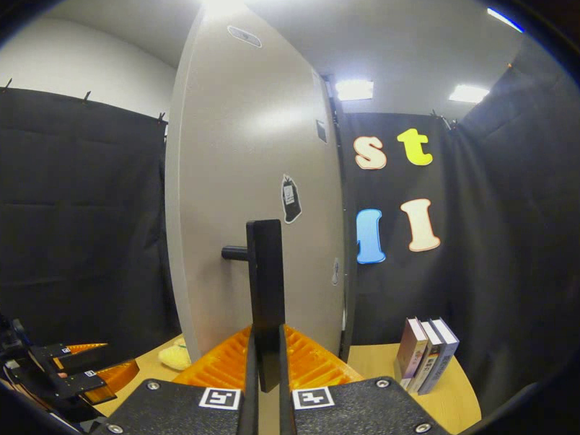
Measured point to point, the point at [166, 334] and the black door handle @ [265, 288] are 1.266 m apart.
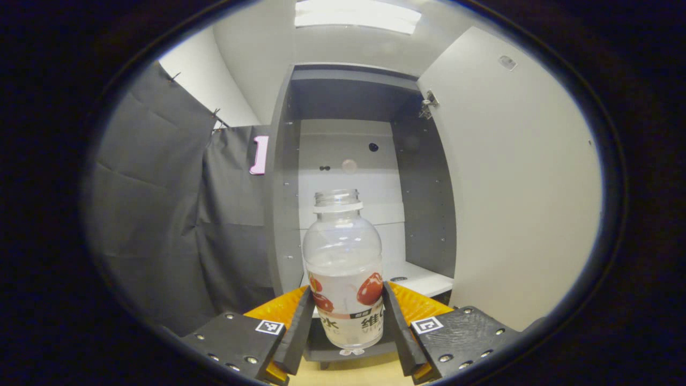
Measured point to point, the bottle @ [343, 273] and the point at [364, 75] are 0.580 m apart.
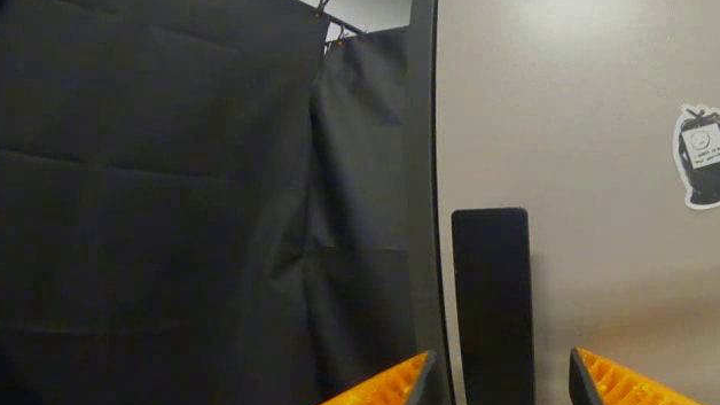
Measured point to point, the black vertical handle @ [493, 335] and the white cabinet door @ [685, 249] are 0.099 m apart.
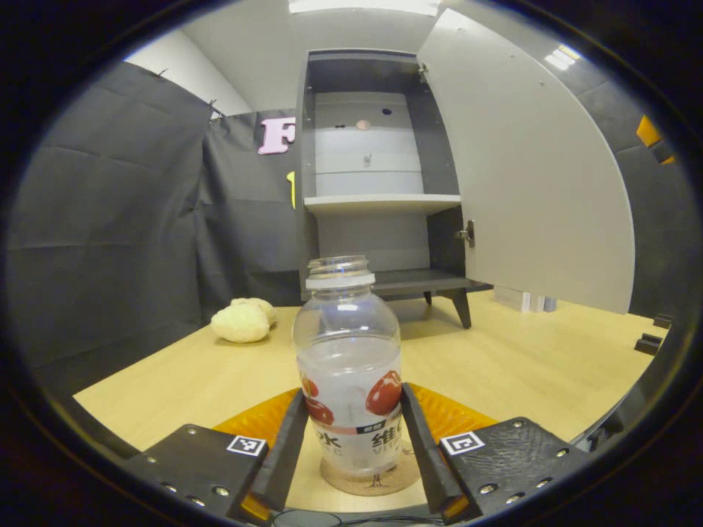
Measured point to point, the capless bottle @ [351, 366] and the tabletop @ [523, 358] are 0.420 m apart.
